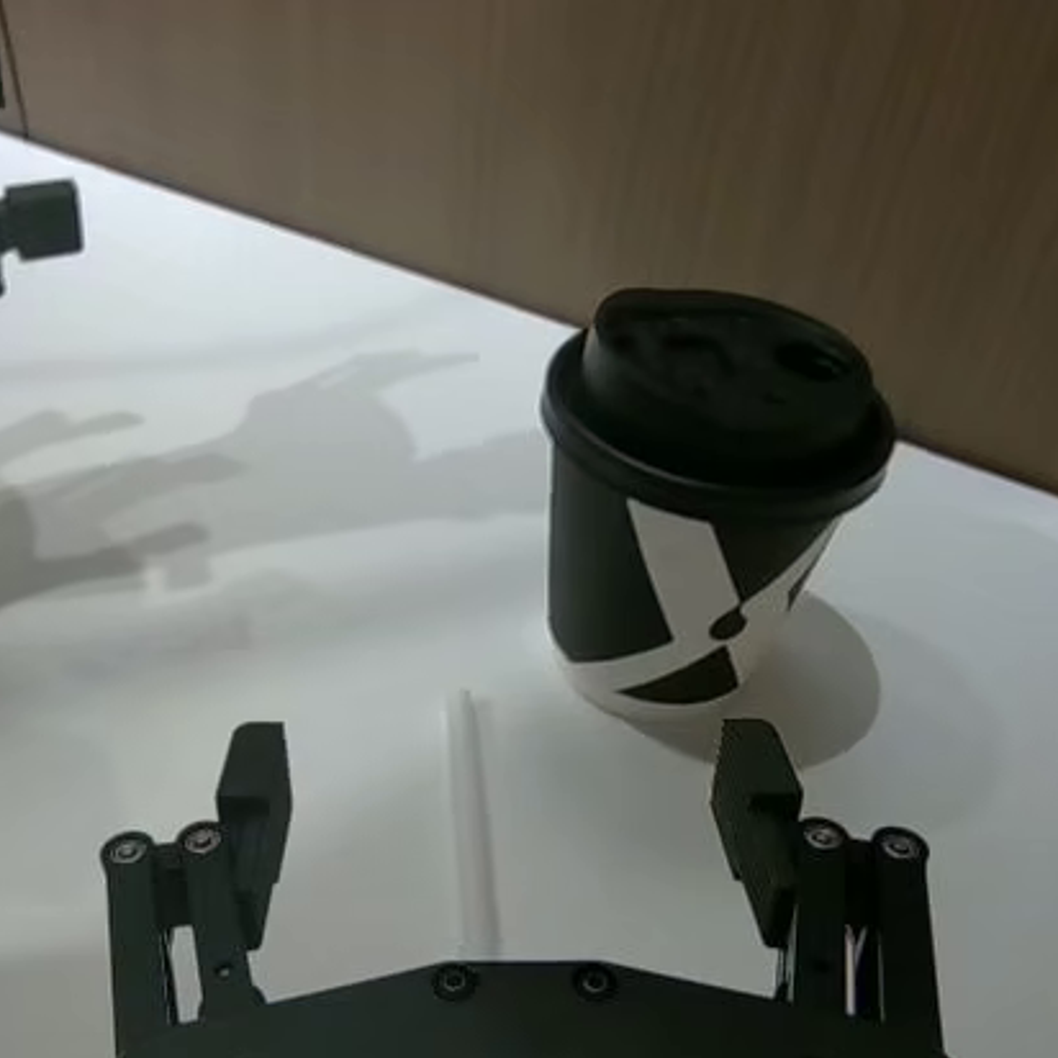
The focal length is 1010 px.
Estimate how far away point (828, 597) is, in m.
0.360
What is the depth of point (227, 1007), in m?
0.130
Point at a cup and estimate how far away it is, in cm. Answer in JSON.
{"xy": [717, 422], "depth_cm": 23.5}
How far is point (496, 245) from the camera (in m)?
0.487
